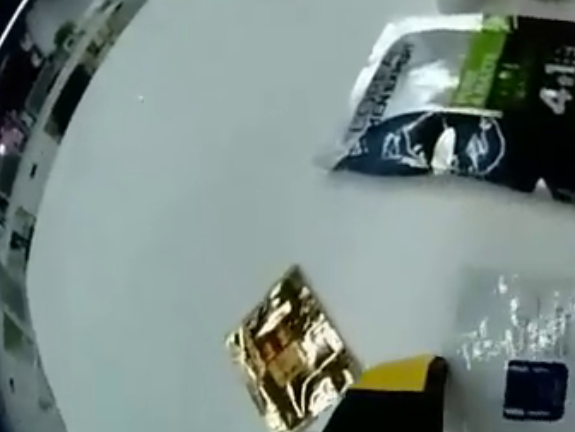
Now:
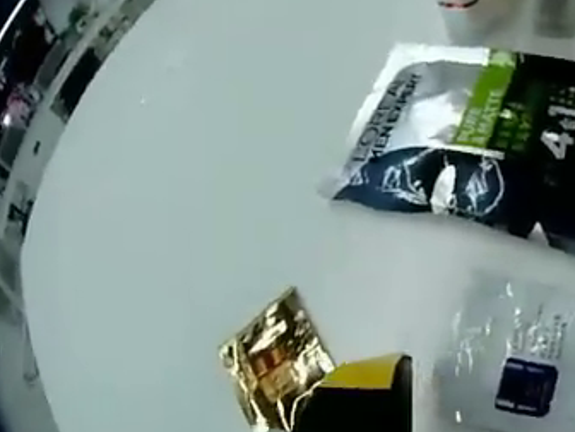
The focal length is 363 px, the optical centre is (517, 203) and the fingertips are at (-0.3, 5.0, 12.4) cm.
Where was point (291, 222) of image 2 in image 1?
[292, 198]
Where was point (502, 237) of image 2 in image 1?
[506, 194]
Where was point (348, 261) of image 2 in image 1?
[351, 233]
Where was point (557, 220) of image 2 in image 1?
[560, 175]
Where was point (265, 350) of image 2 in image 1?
[271, 332]
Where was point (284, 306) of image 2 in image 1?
[288, 285]
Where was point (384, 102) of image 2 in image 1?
[379, 72]
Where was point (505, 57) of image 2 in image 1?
[499, 21]
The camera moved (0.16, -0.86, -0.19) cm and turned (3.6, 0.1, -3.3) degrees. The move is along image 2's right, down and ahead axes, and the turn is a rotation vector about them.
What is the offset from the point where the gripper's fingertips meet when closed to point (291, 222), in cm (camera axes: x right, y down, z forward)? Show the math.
Match in image 1: (292, 198)
Lens distortion: too large to triangulate
Depth ~ 16.5 cm
Right of the camera ~ -12.0 cm
Down from the camera ~ 1.0 cm
From the fingertips = (right, down, depth) - fingertips = (-12.0, 1.0, 16.5) - (-0.3, 5.0, 12.4) = (-11.7, -4.0, 4.1) cm
Would closing now pinch that exact spot? no
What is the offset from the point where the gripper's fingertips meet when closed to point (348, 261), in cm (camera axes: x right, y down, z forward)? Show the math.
Match in image 1: (351, 233)
Lens distortion: too large to triangulate
Depth ~ 15.6 cm
Right of the camera ~ -8.0 cm
Down from the camera ~ 2.7 cm
From the fingertips = (right, down, depth) - fingertips = (-8.0, 2.7, 15.6) - (-0.3, 5.0, 12.4) = (-7.7, -2.3, 3.2) cm
Would closing now pinch that exact spot? no
